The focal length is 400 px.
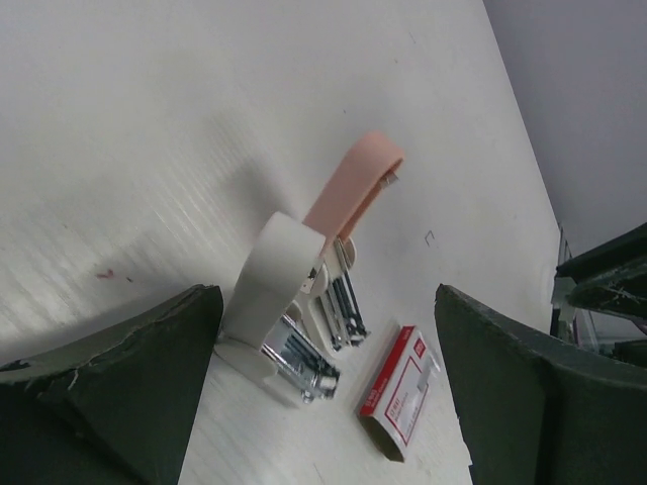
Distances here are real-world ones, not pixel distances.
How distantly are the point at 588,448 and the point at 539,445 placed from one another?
0.01 metres

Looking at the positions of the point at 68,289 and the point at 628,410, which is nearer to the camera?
the point at 628,410

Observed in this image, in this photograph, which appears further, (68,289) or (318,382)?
(318,382)

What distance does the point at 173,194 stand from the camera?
0.15m

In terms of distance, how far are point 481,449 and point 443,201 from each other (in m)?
0.26

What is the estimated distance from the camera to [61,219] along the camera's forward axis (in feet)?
0.40

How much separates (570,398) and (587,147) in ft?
2.29

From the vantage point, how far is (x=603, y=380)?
63 millimetres

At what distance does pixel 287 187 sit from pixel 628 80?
60.6 centimetres

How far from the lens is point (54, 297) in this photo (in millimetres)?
116

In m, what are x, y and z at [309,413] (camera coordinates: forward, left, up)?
(0.185, 0.007, -0.078)

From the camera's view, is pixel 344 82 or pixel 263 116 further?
pixel 344 82

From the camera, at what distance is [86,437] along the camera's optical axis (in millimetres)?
71

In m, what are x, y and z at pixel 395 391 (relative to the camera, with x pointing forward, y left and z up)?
(0.216, -0.039, -0.080)

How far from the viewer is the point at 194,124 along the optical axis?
16.2cm

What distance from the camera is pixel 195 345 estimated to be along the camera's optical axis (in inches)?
4.99

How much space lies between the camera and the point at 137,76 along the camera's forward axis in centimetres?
14.7

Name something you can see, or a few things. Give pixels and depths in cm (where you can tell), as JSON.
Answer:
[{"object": "white stapler", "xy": [288, 313]}, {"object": "pink stapler", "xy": [354, 182], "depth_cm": 14.3}]
